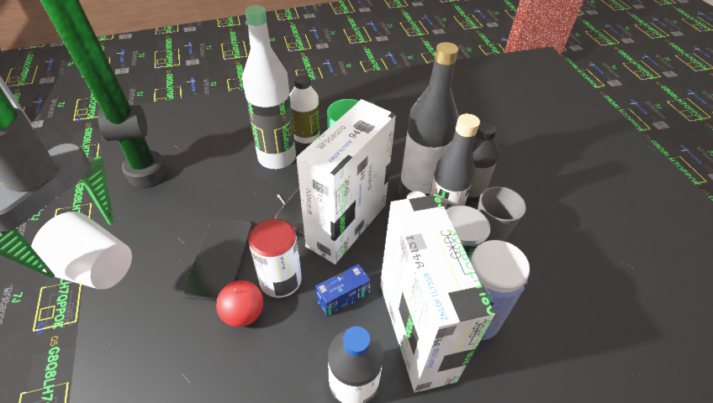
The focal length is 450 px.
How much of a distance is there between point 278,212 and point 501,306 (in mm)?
409

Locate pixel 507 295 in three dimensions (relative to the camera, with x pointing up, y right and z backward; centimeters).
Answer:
(-11.8, 18.8, -56.0)

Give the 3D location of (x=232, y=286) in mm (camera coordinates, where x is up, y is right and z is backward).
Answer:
(-122, -177, -644)

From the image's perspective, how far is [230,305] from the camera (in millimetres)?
628

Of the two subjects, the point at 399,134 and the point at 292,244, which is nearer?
the point at 292,244

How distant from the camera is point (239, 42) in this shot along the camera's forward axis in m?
2.640

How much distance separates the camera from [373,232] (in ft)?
2.585

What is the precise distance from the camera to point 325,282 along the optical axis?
669 mm

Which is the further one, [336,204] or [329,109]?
[329,109]

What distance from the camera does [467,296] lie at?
47.9cm

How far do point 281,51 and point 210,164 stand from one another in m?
1.880

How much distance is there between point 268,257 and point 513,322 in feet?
1.246

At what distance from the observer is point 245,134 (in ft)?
3.102

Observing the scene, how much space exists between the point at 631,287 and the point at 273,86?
0.669 metres

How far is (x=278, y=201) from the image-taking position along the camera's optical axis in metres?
0.829

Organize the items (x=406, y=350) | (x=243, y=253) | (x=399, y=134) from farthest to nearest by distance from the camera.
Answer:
1. (x=399, y=134)
2. (x=243, y=253)
3. (x=406, y=350)

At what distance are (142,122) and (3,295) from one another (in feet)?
4.041

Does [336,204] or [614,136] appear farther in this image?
[614,136]

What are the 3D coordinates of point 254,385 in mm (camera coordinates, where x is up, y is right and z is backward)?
(-251, -139, -613)

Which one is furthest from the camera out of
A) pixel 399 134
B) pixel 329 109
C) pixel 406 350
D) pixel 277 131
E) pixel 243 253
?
pixel 399 134

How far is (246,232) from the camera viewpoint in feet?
2.525

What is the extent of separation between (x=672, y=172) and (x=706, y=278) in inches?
9.90

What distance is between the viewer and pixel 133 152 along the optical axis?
2.596ft
